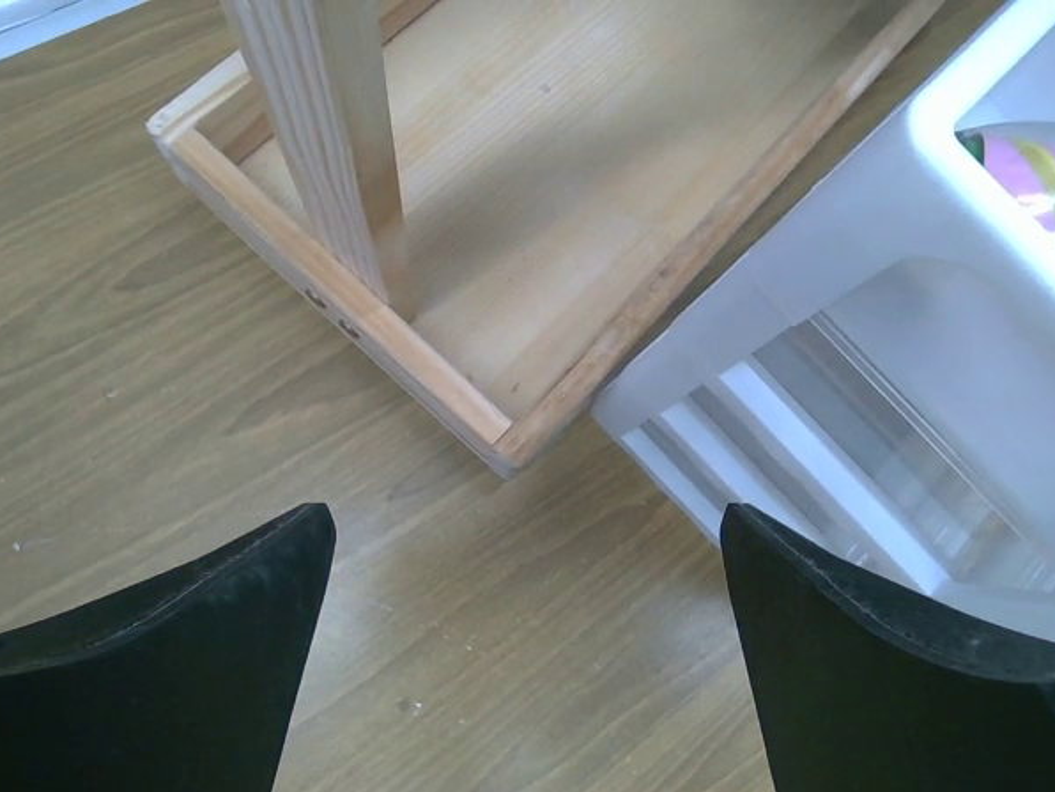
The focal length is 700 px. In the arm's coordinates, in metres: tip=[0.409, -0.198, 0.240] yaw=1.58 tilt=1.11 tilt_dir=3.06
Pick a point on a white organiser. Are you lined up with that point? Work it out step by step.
White organiser: at (894, 380)
Going straight down, the gripper lands at: (474, 564)
Offset right in the image ≈ 0.098 m
Offset up in the image ≈ 0.038 m
Image right, in the arm's axes = (cos(yaw), sin(yaw)) = (cos(1.58), sin(1.58)) = (-0.009, 1.000)
Image up, in the arm's axes = (-sin(yaw), cos(yaw)) = (-1.000, -0.009)
Move = offset right × image right + offset up × image up = 0.098 × (-0.009, 1.000) + 0.038 × (-1.000, -0.009) = (-0.039, 0.098) m
New position = tip + move = (0.409, -0.198) + (-0.039, 0.098) = (0.370, -0.100) m
Distance to move = √((-0.039)² + 0.098²) = 0.105 m
Lined up (within 0.02 m)? 0.105 ≥ 0.02, so no
